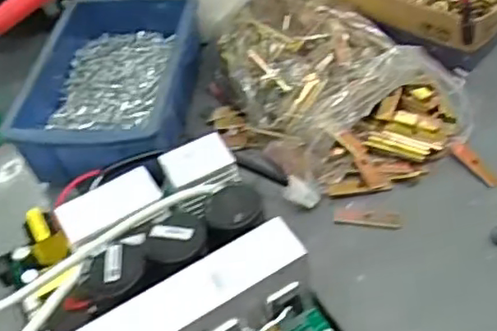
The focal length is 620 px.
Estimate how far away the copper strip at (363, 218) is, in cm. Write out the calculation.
Edge pixels: (333, 214), (400, 221)
Real size ≈ 3.9 cm
Size in pixels = √((400 - 333)² + (221 - 214)²) = 67 px
Depth = focal length · real size / size in pixels = 620 · 3.9 / 67 = 36.1 cm
